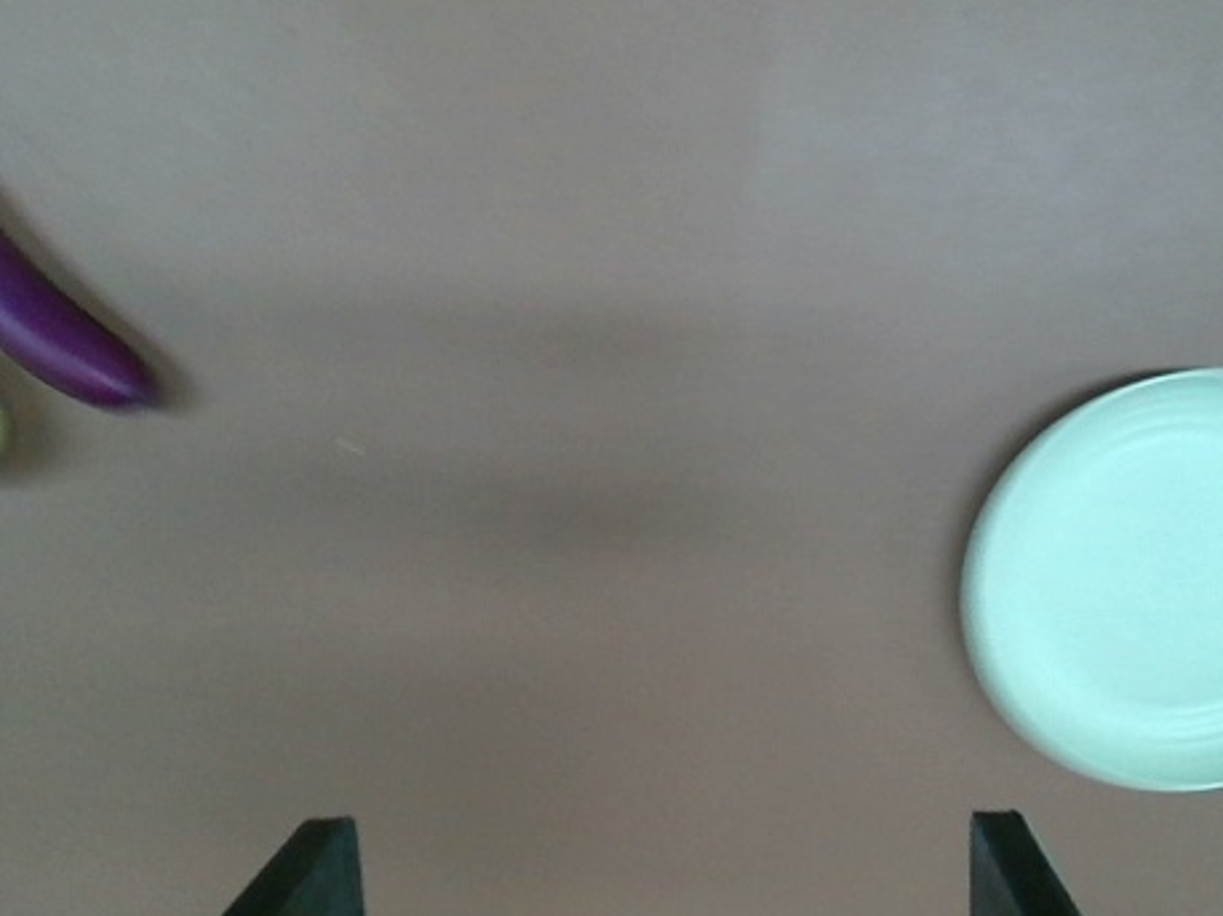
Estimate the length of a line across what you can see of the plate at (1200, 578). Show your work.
Actual span ≈ 22.5 cm
Opposite edges: (1200, 369), (1200, 789)
Apparent span = 789 - 369 = 420 px
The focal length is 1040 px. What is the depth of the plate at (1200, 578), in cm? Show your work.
Distance = focal length × actual span / apparent span = 1040 × 22.5 / 420 = 55.7 cm
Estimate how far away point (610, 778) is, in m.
0.591
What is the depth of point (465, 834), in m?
0.606
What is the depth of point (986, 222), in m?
0.508
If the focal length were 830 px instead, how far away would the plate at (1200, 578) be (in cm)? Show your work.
Distance = focal length × actual span / apparent span = 830 × 22.5 / 420 = 44.5 cm
